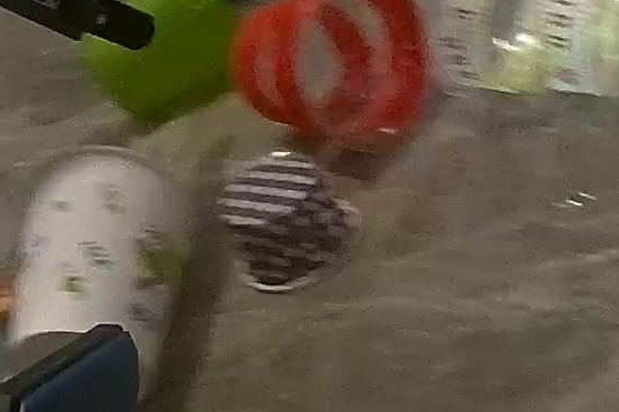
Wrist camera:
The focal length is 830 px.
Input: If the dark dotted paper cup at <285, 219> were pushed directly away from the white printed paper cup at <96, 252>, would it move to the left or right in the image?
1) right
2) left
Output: 1
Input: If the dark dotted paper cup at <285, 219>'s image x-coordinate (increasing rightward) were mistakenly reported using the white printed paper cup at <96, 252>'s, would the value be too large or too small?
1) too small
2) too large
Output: 1
